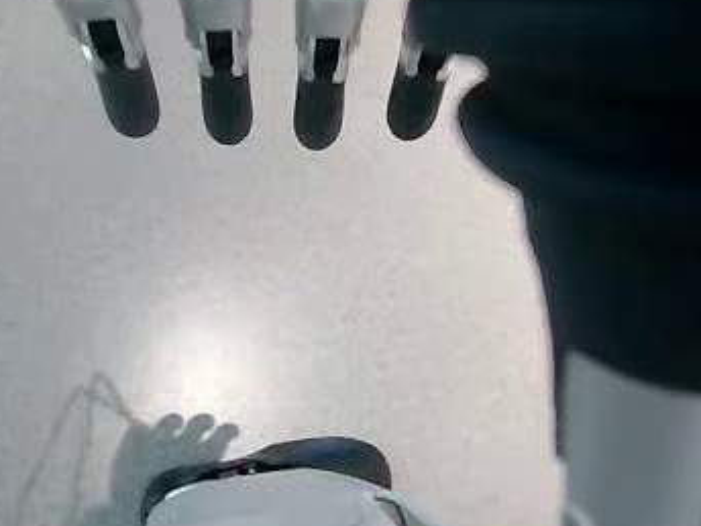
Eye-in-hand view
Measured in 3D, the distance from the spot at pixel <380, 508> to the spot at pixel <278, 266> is 33.2cm.
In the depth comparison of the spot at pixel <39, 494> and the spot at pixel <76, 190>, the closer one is the spot at pixel <39, 494>.
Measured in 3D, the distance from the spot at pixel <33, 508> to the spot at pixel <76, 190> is 26.8cm.
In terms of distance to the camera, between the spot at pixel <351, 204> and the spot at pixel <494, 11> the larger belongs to the spot at pixel <351, 204>.
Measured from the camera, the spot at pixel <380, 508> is 25.8cm away.
